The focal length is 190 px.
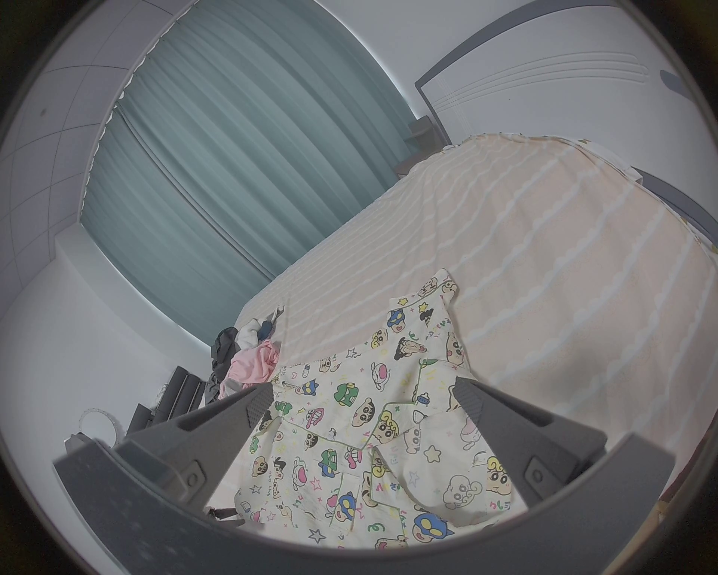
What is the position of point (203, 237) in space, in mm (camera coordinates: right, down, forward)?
(-1367, -438, 1398)

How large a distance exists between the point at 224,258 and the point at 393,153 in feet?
5.539

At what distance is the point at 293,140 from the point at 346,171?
0.436m

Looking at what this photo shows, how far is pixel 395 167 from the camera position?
134.9cm

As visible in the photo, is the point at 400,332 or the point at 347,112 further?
the point at 347,112

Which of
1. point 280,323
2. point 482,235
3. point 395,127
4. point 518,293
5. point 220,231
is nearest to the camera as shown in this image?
point 518,293

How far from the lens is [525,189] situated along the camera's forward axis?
0.887ft

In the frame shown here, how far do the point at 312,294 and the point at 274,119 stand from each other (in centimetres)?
125.0

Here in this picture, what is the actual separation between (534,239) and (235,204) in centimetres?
173.8

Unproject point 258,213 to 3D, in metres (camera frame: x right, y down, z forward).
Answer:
(-0.787, -0.579, 1.368)

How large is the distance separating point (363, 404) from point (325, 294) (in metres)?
0.450

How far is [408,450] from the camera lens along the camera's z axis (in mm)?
214

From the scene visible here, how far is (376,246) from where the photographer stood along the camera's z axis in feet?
2.260

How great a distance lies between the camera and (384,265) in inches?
22.69

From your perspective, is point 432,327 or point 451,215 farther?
point 451,215

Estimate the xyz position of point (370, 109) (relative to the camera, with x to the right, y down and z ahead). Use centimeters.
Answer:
(8.2, -125.8, 106.7)

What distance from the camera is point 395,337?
14.14 inches

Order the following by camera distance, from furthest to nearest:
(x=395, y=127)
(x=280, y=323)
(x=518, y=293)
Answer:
(x=395, y=127) → (x=280, y=323) → (x=518, y=293)

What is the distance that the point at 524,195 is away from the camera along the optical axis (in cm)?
27.0

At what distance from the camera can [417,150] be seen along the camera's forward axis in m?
1.278

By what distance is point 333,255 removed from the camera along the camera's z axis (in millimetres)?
918

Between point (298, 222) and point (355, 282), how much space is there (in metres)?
1.076

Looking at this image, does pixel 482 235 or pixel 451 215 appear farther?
pixel 451 215
